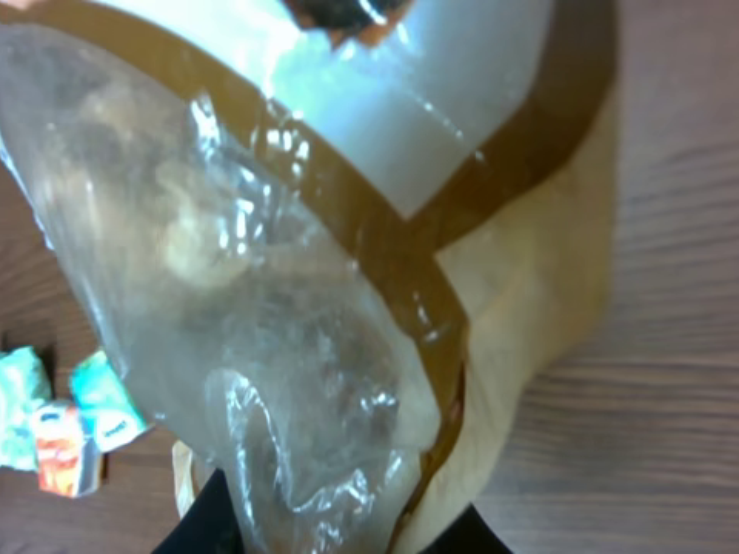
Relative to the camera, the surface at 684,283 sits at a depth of 28 cm.
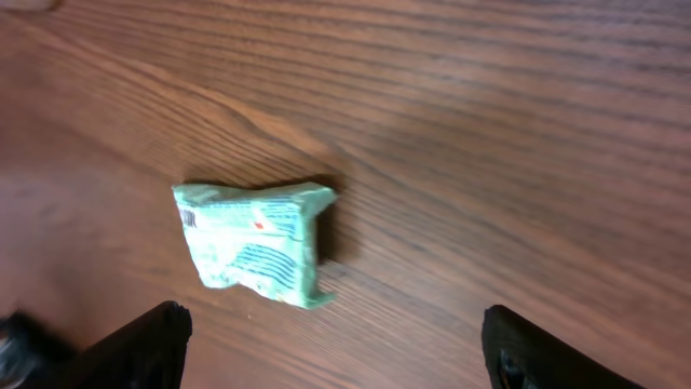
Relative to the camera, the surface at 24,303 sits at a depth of 44 cm.
